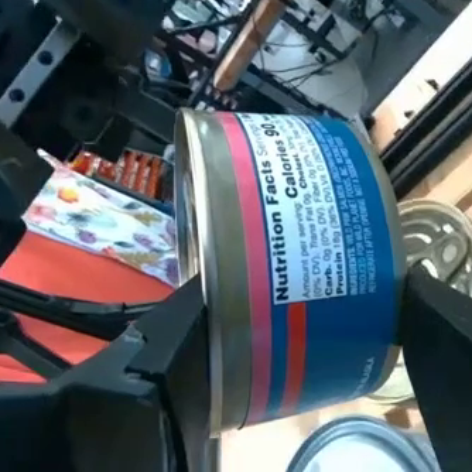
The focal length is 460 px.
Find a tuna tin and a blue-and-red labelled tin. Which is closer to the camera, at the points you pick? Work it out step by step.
Tuna tin: at (452, 248), depth ≈ 16.8 cm
Blue-and-red labelled tin: at (288, 226), depth ≈ 9.3 cm
Compare the depths: 9.3 < 16.8
Answer: blue-and-red labelled tin
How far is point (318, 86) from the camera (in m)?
2.425
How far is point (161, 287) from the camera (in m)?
2.955
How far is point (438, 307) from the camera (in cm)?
8.4
